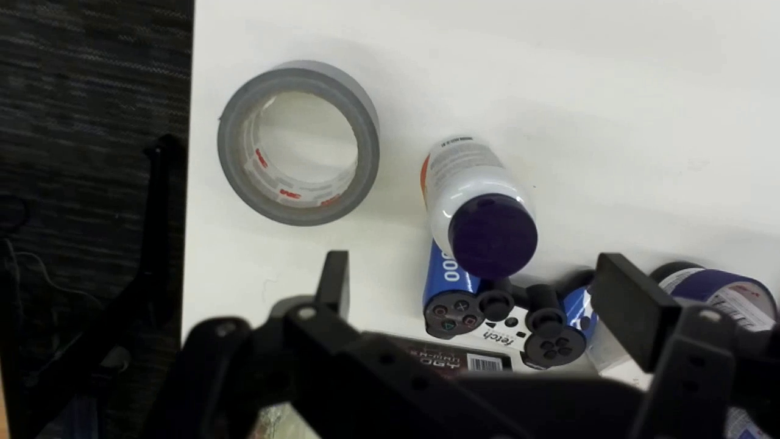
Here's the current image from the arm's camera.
depth of the grey masking tape (centimeters): 30.7
width of the white plastic bottle in scene (centimeters): 5.6
